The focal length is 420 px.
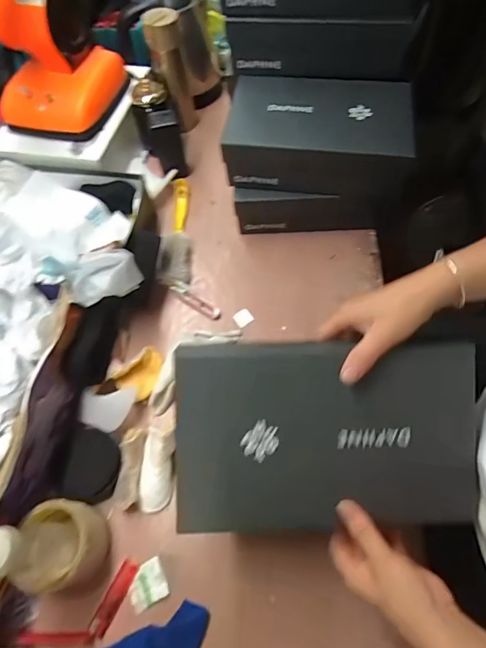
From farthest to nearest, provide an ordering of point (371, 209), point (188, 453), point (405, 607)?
1. point (371, 209)
2. point (188, 453)
3. point (405, 607)

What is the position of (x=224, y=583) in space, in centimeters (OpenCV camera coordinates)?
(-2.0, 31.4, 55.8)

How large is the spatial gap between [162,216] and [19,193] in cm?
25.5

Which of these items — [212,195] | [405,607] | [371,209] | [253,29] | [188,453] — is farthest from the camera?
[212,195]

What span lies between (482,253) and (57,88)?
745mm

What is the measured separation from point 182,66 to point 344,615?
0.976 meters

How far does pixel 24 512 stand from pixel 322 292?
505mm

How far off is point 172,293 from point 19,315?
0.763 feet

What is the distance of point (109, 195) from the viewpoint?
75.9 cm

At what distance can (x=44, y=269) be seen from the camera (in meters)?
0.590

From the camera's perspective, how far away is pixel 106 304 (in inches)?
25.14

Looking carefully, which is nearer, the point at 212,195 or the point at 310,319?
the point at 310,319

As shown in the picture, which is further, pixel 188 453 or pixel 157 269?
pixel 157 269

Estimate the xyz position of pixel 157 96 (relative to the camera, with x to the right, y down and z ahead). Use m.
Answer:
(-0.166, -0.447, 0.789)

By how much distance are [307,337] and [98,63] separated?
0.630m

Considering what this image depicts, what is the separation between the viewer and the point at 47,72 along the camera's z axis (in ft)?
2.372

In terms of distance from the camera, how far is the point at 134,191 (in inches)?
29.71

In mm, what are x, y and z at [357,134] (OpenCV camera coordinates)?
(174, -290, 602)

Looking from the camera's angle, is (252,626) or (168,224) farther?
(168,224)

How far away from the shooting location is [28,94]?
730 millimetres

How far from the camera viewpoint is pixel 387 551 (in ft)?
1.317

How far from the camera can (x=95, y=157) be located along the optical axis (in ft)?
2.476

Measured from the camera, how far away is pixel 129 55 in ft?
2.922
